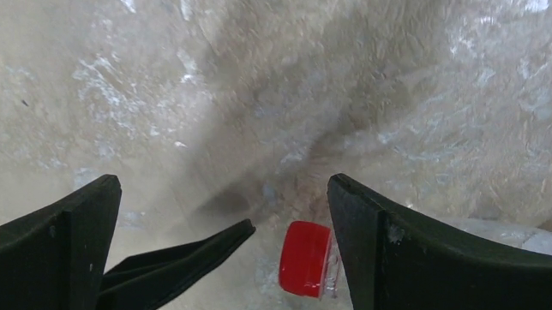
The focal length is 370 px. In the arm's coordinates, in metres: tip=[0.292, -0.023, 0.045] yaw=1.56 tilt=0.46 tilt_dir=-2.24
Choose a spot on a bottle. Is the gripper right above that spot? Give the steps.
Bottle: pixel (309, 265)
Where the gripper would land: (251, 134)
Offset right in the image ≈ 0.039 m
Offset up in the image ≈ -0.033 m
Image right, in the arm's axes = (cos(yaw), sin(yaw)) = (cos(1.56), sin(1.56)) = (0.011, 1.000)
Image up, in the arm's axes = (-sin(yaw), cos(yaw)) = (-1.000, 0.011)
Move = offset right × image right + offset up × image up = 0.039 × (0.011, 1.000) + (-0.033) × (-1.000, 0.011) = (0.033, 0.039) m
New position = tip + move = (0.292, -0.023) + (0.033, 0.039) = (0.325, 0.016) m
Length of the move = √(0.033² + 0.039²) = 0.051 m
Lined up (within 0.02 m)? 0.051 ≥ 0.02, so no
